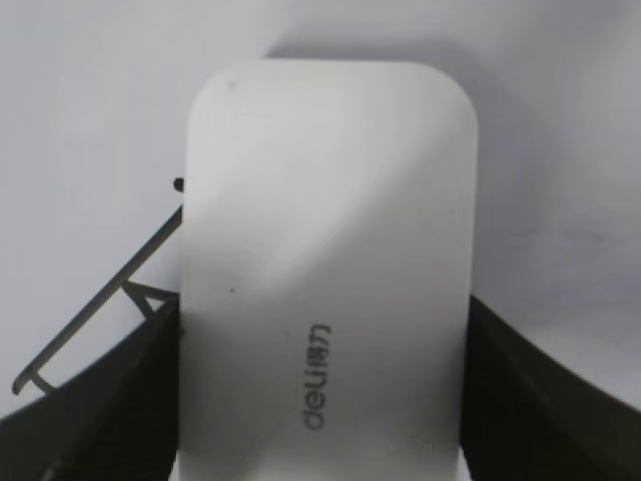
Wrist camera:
**Estimate the distance that separates the eraser near column 326, row 271 and point column 353, row 28. Use inches.**
Roughly 3.0 inches

**How far into the scene is the eraser near column 326, row 271, counting from the camera (inches)?**
Roughly 4.0 inches

**Roughly how far is point column 331, row 416 from point column 68, row 238 in the actual scene (inches)?**
Roughly 4.2 inches

**Is point column 331, row 416 set back farther from the camera than point column 136, row 236? Return a boolean.**
False

**point column 340, row 361 further from lens than point column 353, row 28
Return a boolean.**
False

**Estimate depth: point column 141, row 457. Use inches.**
Roughly 3.2 inches

